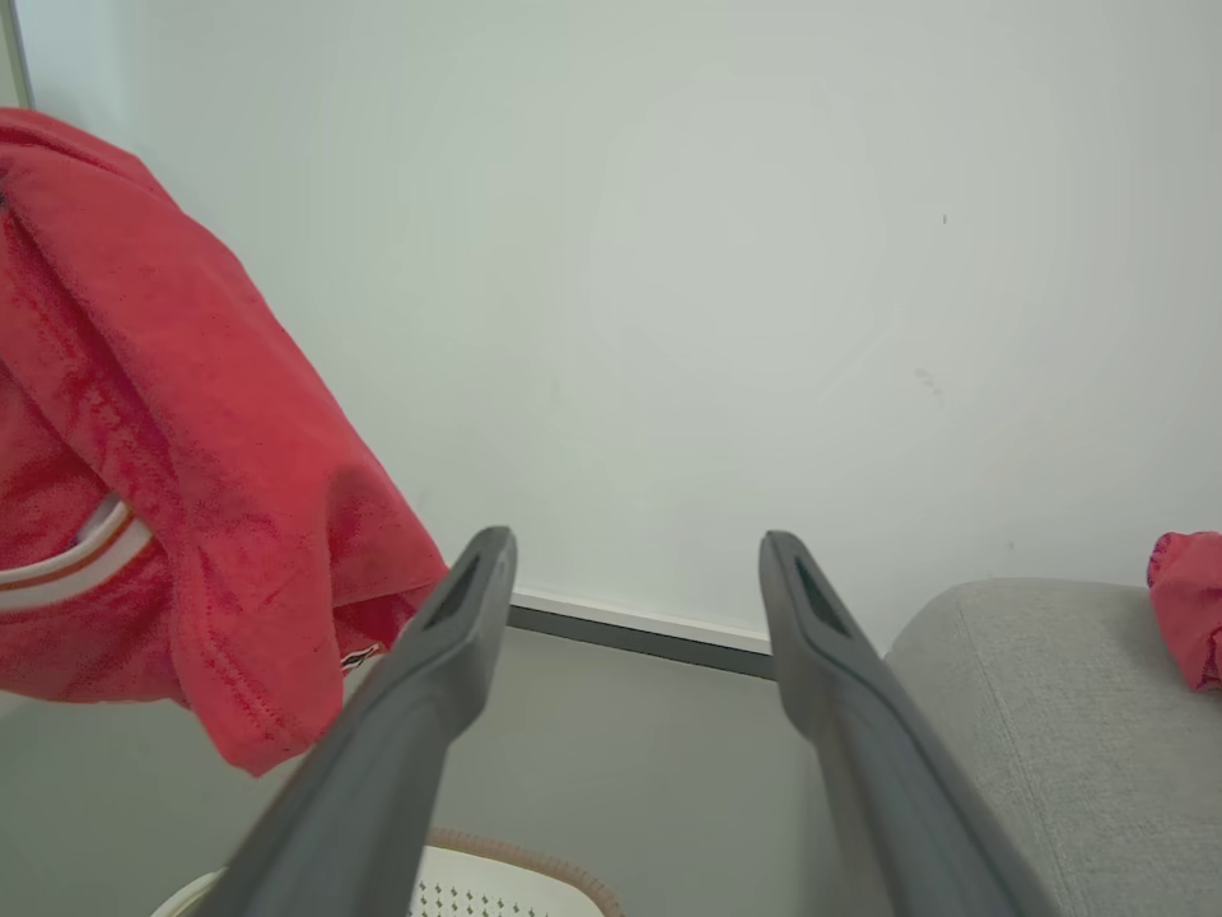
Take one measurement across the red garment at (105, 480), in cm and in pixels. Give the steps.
True span ≈ 16.4 cm
Edges: (45, 699), (181, 211)
Span in the image = √((181 - 45)² + (699 - 211)²) = 507 px
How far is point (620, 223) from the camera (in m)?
0.685
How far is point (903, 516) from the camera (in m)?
0.738
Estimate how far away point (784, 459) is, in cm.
74.6
